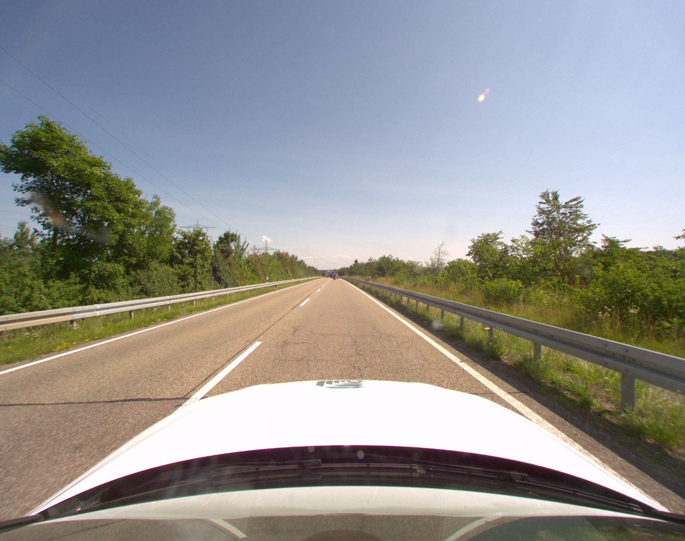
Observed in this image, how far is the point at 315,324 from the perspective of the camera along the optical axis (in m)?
8.57

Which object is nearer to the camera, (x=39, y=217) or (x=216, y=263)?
(x=39, y=217)

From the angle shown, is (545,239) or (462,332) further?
(545,239)

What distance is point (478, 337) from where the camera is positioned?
5.58 meters

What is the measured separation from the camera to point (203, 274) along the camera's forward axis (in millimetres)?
21504

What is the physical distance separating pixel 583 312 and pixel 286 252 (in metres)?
55.2

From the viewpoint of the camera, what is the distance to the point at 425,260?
37.5 m

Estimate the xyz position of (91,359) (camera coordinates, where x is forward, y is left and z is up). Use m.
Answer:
(5.34, 4.82, -1.69)

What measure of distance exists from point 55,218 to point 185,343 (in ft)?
36.0

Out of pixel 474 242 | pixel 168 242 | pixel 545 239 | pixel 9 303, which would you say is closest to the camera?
pixel 9 303

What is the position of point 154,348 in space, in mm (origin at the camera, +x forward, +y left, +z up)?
(6027, 4043, -1655)

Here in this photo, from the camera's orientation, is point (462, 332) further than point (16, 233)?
No

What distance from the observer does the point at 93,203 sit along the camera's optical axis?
11205 mm

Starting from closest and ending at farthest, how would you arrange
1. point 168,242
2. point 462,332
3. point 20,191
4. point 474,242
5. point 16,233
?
point 462,332 < point 20,191 < point 168,242 < point 474,242 < point 16,233

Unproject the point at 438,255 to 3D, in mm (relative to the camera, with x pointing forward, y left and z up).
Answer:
(40723, -13415, 2117)

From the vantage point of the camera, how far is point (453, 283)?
69.5 ft

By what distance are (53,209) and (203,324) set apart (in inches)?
435

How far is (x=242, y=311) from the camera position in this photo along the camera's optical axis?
12.0m

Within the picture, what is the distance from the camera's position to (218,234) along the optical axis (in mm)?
26403

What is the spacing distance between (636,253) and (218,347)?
18403 mm

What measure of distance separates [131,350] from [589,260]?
19966mm

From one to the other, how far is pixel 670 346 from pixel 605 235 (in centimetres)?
1416

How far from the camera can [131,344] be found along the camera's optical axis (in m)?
6.45
